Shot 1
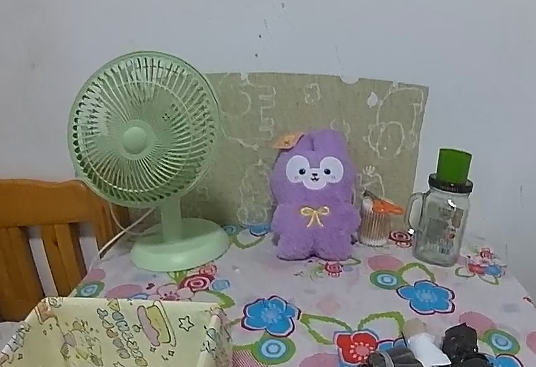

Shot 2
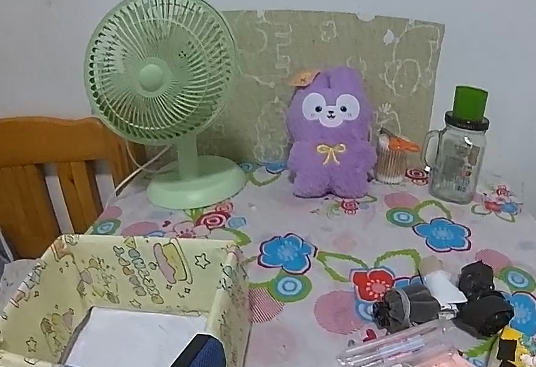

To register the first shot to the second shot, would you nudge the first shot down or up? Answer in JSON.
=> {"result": "up"}
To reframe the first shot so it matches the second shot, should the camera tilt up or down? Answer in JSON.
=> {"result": "down"}
